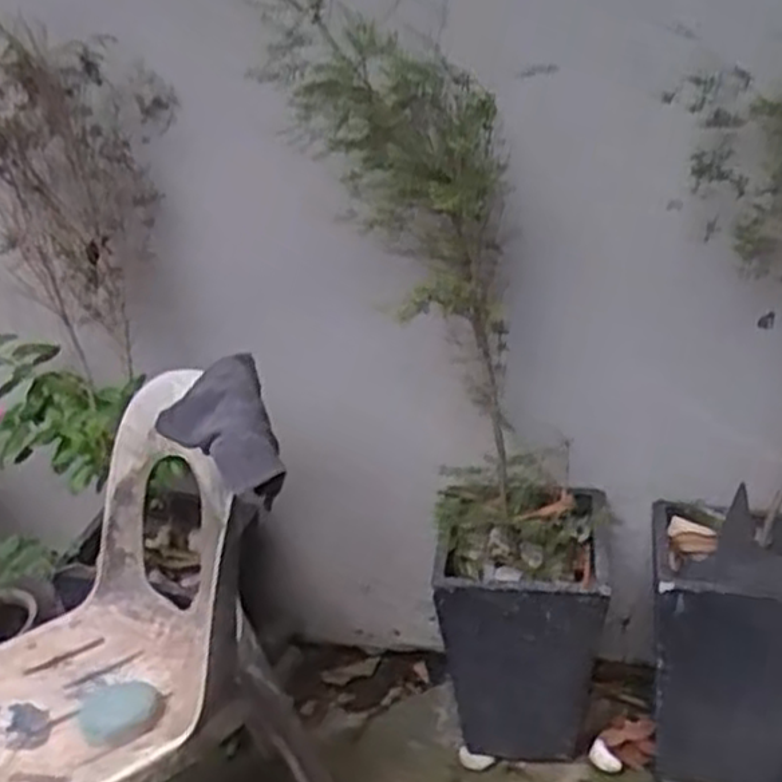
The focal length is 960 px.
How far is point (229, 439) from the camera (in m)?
1.258
